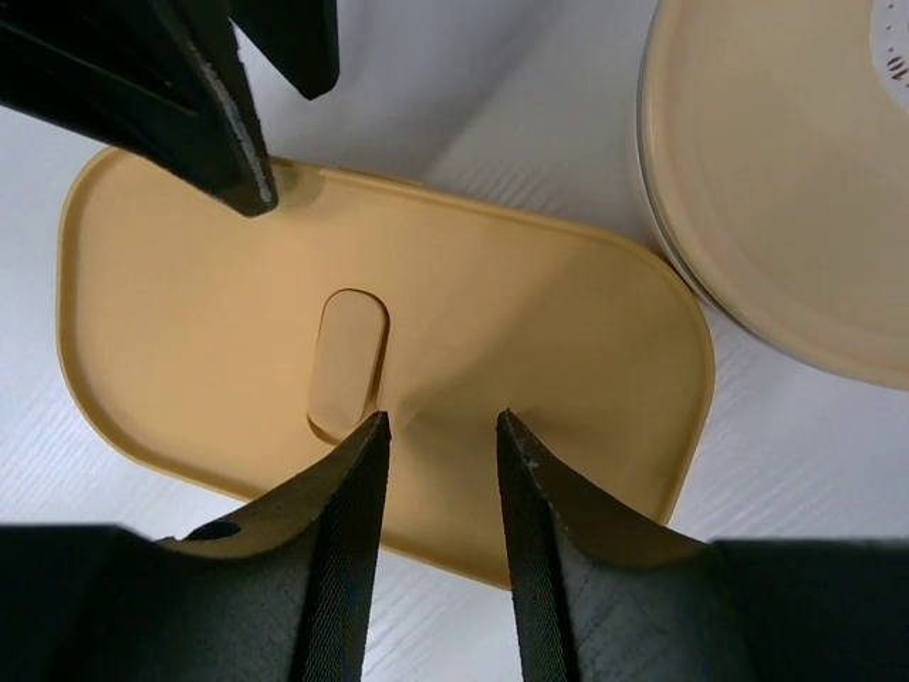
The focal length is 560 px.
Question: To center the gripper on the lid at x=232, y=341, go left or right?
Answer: Left

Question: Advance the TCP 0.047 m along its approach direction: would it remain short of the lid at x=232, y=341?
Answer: No

